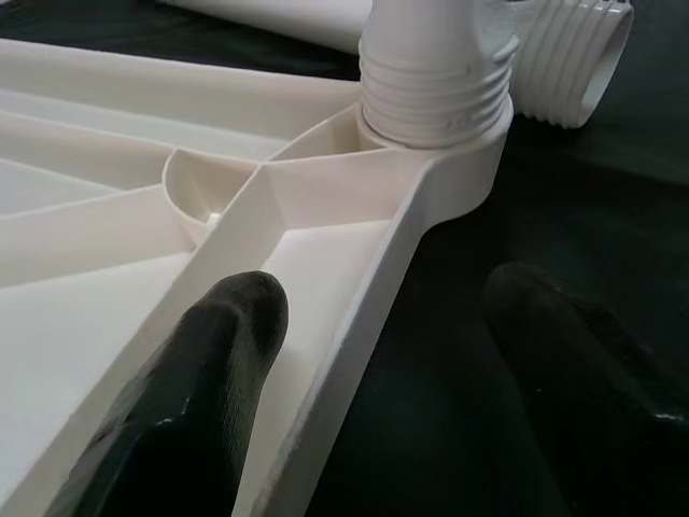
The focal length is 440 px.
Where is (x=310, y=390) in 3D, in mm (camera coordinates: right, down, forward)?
(-8, 29, 93)

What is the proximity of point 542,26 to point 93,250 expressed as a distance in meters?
0.192

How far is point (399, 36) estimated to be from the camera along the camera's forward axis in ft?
0.408

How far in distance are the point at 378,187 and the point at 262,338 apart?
86 millimetres

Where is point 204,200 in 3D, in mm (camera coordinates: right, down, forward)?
(-57, -22, 171)

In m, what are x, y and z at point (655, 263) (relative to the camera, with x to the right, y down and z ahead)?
(0.114, 0.003, 0.162)

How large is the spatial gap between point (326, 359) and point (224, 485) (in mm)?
40

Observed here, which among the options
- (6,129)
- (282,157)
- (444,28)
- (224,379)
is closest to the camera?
(224,379)

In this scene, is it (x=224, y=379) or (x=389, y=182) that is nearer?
(x=224, y=379)

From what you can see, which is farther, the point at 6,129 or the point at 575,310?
the point at 6,129

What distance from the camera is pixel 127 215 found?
157 mm

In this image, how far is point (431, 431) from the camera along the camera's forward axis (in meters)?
0.121

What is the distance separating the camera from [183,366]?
0.200 ft

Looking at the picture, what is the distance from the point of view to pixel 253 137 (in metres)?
0.212

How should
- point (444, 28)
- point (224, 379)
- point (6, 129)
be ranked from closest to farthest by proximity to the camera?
point (224, 379) → point (444, 28) → point (6, 129)

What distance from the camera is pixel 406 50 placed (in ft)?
0.412

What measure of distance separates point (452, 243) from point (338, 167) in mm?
57

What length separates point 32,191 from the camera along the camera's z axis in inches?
8.05

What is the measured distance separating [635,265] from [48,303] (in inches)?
8.66

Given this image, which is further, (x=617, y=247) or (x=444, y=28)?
(x=617, y=247)

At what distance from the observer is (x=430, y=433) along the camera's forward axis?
121 mm

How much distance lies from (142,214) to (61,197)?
0.072 meters

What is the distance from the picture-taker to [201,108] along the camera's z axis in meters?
0.215
